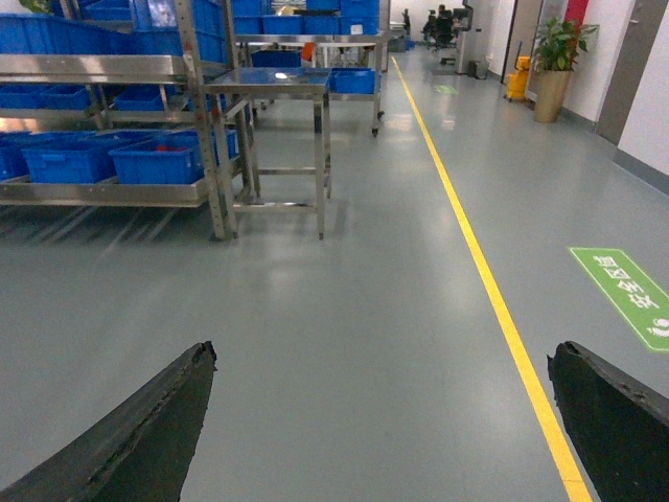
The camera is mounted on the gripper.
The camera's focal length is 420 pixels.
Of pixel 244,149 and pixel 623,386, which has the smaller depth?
pixel 623,386
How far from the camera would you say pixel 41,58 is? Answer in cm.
approximately 166 cm
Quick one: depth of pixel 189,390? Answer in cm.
approximately 8 cm
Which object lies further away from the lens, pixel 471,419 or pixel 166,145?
pixel 166,145
